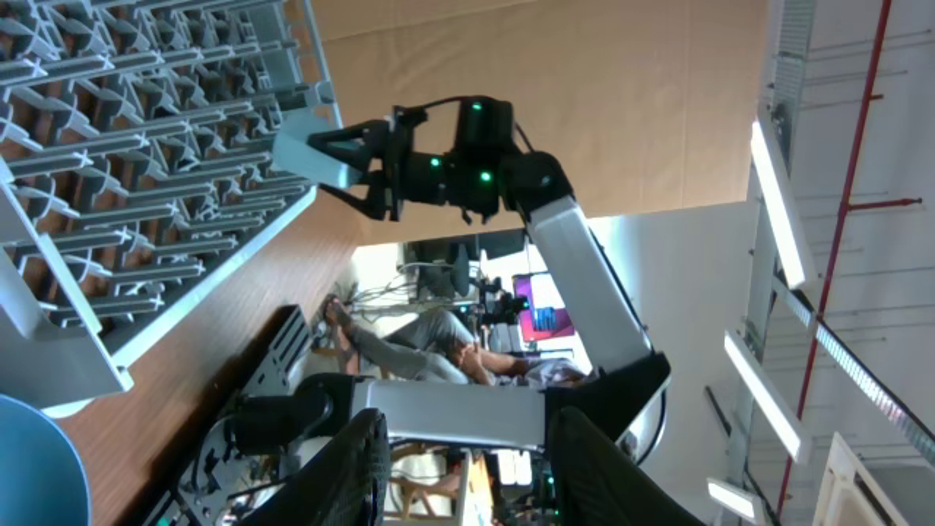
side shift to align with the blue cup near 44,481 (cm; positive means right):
-27.9
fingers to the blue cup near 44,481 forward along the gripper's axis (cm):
14.2
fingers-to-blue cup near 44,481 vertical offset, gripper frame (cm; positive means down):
19.2
